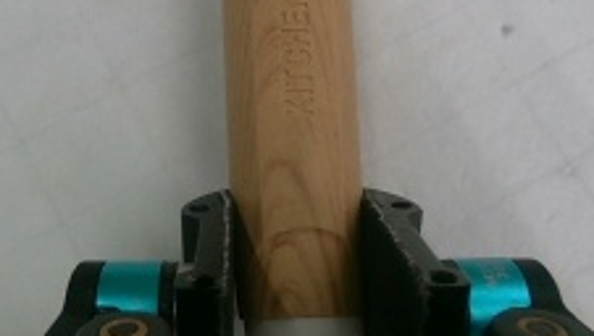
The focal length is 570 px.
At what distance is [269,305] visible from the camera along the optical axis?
81 mm

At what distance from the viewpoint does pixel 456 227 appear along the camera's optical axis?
0.383 feet

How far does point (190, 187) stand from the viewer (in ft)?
0.38

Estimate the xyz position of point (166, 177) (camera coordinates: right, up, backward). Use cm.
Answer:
(-2.7, -0.2, -11.4)

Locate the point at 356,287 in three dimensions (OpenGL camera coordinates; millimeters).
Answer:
(8, -17, -83)

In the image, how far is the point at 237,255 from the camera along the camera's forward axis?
0.286ft

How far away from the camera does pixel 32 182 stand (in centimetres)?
11.2

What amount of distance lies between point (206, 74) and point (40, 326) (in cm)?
6.1

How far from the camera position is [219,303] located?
65 mm

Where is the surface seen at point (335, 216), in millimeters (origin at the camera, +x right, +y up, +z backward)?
(5, -7, -85)

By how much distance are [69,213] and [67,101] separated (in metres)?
0.02

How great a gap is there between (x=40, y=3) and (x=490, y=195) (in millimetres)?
103

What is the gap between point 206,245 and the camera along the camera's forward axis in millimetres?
74

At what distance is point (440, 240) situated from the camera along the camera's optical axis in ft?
0.38

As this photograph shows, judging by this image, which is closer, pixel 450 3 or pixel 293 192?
pixel 293 192

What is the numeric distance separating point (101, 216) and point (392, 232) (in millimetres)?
62

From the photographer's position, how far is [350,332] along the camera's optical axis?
8.1cm

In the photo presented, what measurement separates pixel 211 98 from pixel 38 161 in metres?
0.04

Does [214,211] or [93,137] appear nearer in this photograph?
[214,211]

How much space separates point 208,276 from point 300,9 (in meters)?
0.05
